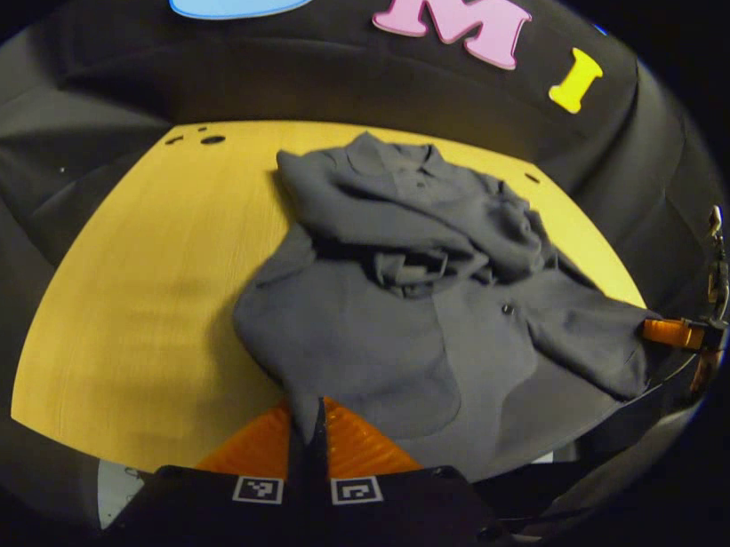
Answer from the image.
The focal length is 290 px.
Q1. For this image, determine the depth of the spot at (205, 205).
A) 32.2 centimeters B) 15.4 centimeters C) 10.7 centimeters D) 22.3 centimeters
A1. A) 32.2 centimeters

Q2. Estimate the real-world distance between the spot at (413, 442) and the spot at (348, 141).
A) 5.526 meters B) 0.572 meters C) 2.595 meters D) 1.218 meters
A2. B) 0.572 meters

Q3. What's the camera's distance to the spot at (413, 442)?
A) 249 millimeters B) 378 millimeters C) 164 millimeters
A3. C) 164 millimeters

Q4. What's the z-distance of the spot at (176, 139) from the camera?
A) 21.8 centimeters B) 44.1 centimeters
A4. B) 44.1 centimeters

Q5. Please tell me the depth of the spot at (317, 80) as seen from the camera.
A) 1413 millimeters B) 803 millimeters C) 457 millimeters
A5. C) 457 millimeters

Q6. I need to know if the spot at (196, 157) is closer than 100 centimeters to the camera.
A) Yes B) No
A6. A) Yes

